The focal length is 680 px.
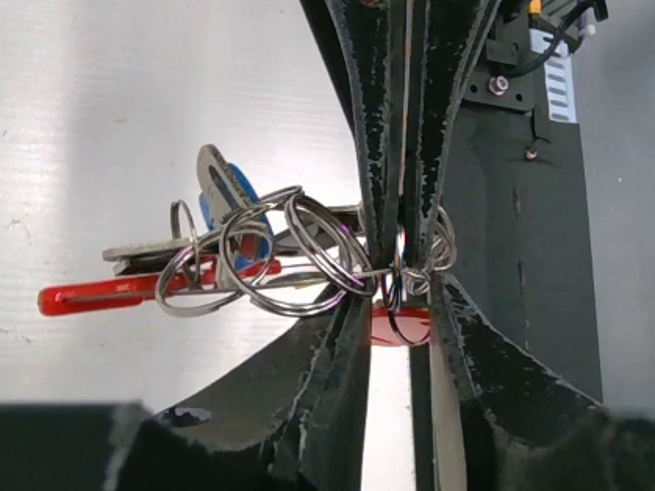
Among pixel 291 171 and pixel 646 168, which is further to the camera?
pixel 646 168

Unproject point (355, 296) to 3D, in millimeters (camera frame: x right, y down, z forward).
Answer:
(6, 9, 127)

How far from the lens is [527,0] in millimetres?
459

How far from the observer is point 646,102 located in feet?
1.768

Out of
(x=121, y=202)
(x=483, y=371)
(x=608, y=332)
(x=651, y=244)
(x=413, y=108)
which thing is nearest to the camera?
(x=483, y=371)

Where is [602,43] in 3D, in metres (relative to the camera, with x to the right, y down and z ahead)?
(0.227, -0.167, 0.529)

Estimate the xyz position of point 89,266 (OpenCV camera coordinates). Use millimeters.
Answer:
(-117, 10, 353)

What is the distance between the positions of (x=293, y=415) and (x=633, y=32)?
22.76 inches

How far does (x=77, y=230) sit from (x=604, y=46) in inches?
16.61

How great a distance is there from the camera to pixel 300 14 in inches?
16.59

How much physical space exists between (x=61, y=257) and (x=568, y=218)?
1.092 ft

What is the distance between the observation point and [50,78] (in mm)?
360

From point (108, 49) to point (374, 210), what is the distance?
0.955 feet

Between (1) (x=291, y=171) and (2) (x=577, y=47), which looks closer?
(1) (x=291, y=171)

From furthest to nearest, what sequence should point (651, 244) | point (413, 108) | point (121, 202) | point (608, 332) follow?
point (651, 244), point (608, 332), point (121, 202), point (413, 108)

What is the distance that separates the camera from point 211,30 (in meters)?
0.397

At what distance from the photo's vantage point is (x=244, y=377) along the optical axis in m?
0.091

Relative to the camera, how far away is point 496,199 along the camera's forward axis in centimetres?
45.9

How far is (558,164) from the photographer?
0.484 meters

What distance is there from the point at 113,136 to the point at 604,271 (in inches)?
13.74

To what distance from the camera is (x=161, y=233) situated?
1.213ft

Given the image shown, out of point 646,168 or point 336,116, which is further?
point 646,168

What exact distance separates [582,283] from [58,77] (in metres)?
0.360
